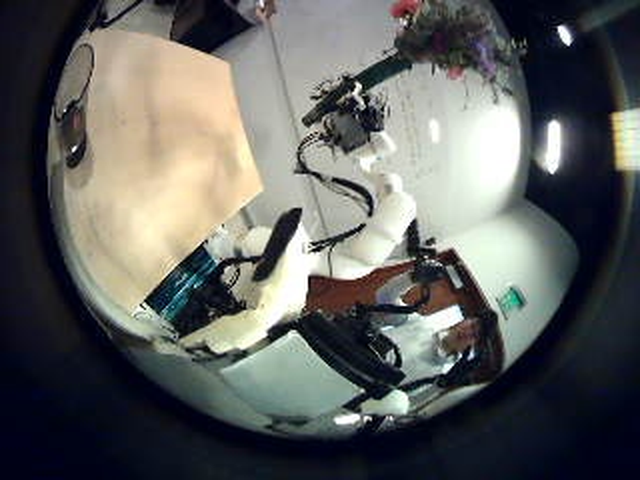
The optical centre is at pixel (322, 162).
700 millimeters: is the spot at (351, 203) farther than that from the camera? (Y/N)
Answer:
Y
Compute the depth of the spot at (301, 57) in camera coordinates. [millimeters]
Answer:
1048 millimeters
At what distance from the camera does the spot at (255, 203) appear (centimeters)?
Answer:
140.7 centimeters
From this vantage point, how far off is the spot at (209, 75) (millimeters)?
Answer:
536 millimeters
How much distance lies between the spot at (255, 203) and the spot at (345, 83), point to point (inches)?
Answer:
56.7 inches
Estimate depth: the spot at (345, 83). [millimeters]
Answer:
303 millimeters
